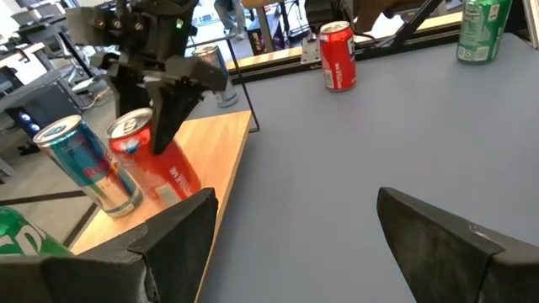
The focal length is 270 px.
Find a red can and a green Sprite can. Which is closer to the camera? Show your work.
Red can: pixel (335, 37), depth ≈ 51.1 cm
Green Sprite can: pixel (485, 13), depth ≈ 46.3 cm
Depths: 46.3 < 51.1
Answer: green Sprite can
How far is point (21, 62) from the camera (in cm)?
299.8
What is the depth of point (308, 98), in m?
0.597
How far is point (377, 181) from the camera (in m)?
0.371
